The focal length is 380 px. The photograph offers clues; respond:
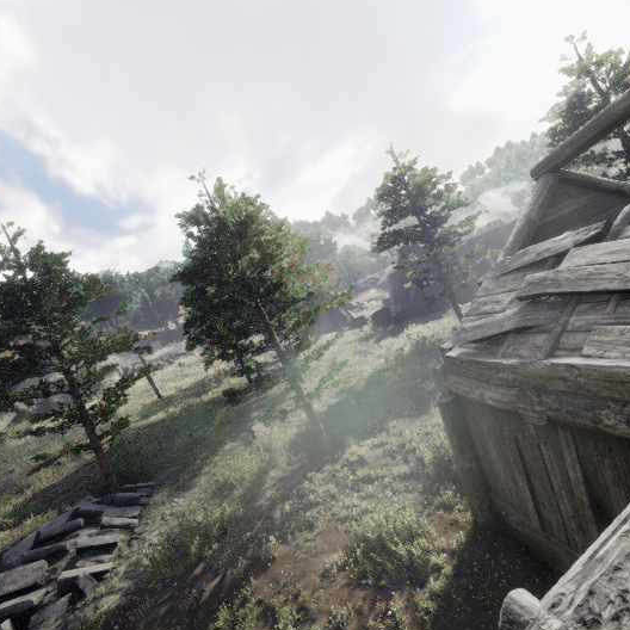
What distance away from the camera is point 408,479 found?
10037mm

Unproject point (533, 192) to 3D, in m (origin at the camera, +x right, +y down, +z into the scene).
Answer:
(5.06, -2.82, 8.51)

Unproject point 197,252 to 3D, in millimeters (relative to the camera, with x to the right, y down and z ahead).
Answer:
(-3925, -2120, 12934)

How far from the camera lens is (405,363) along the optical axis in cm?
1987

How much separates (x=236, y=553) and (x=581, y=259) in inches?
379

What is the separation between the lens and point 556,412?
4.66m

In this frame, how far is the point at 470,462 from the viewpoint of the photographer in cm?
747

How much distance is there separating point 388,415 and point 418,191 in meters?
13.0

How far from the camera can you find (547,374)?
4745 mm

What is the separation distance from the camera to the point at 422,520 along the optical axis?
26.2 ft

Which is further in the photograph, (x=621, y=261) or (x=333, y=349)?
(x=333, y=349)

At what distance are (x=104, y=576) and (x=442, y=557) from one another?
9.27 meters

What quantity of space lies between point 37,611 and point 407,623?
10.2 metres

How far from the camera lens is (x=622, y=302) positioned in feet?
14.2

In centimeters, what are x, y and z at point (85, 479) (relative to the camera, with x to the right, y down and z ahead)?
(-1126, 805, 1955)

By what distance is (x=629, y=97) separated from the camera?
626cm

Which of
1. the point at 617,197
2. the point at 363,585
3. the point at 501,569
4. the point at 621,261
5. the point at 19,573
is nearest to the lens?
the point at 621,261

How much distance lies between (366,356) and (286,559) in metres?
16.5

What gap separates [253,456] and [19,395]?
7926 mm

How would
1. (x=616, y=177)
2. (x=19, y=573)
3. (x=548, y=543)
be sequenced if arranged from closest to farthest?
(x=548, y=543)
(x=19, y=573)
(x=616, y=177)

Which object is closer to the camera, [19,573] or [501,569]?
[501,569]

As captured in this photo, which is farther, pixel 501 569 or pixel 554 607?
pixel 501 569

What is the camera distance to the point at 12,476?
910 inches
